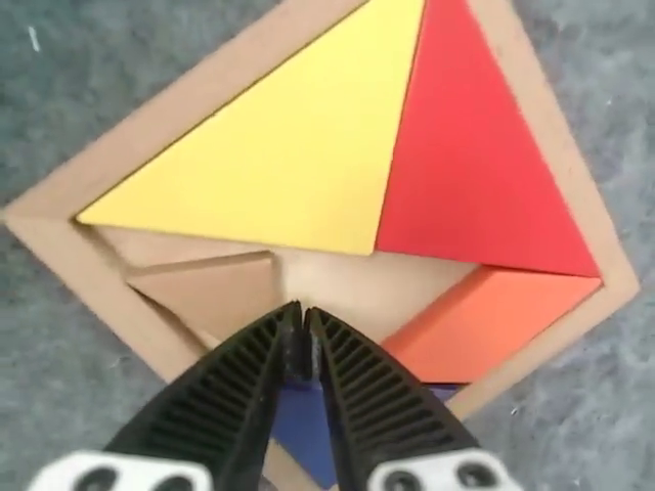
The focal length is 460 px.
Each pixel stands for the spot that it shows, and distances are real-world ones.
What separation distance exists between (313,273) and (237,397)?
0.046 meters

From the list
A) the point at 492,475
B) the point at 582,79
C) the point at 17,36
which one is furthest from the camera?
the point at 582,79

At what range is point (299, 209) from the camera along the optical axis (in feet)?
0.380

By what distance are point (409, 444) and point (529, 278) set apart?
0.076 m

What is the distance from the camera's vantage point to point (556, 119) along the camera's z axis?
12.5 centimetres

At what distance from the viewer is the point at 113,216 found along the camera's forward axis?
0.354ft

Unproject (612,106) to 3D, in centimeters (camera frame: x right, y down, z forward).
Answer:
(8.6, -4.1, 13.9)

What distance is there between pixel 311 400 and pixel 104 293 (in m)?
0.063

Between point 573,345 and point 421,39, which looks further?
point 573,345

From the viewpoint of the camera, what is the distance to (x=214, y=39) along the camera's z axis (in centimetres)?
11.0

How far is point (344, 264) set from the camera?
0.131m

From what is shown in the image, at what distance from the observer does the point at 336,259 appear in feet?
0.427

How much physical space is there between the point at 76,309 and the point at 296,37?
88mm

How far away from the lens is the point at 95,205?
0.106m

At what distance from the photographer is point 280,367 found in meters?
0.115

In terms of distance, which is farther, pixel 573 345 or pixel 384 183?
pixel 573 345

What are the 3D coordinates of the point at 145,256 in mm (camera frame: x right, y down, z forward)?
(-45, 4, 118)

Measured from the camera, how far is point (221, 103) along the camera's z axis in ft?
0.348

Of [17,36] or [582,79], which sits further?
[582,79]

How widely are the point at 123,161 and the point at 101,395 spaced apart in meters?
0.068

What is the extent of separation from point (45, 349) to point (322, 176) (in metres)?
0.086

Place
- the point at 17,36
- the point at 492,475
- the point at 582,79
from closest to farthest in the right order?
the point at 492,475 < the point at 17,36 < the point at 582,79

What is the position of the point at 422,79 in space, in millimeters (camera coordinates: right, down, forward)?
(24, -40, 113)
